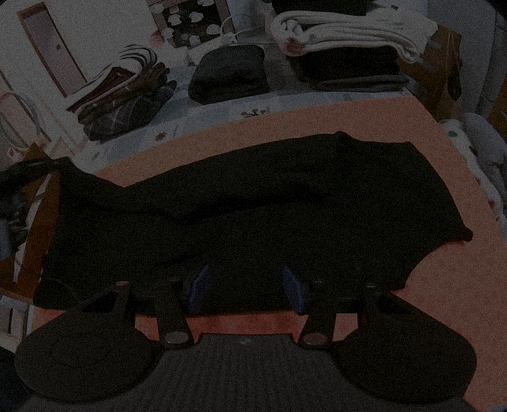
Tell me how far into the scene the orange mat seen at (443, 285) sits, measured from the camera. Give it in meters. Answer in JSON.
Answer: {"answer_m": 0.190}
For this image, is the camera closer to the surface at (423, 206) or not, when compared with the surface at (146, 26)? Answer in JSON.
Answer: {"answer": true}
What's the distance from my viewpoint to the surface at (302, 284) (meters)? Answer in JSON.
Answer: {"answer_m": 0.097}
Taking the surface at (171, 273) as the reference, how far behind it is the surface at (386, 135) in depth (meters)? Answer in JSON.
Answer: {"answer_m": 0.060}
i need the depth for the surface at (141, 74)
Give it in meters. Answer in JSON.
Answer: {"answer_m": 0.414}
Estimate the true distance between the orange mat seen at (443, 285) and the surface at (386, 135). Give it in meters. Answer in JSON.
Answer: {"answer_m": 0.249}
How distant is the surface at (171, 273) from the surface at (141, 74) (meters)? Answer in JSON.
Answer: {"answer_m": 0.431}
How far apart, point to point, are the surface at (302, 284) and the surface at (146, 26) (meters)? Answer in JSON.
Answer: {"answer_m": 1.213}
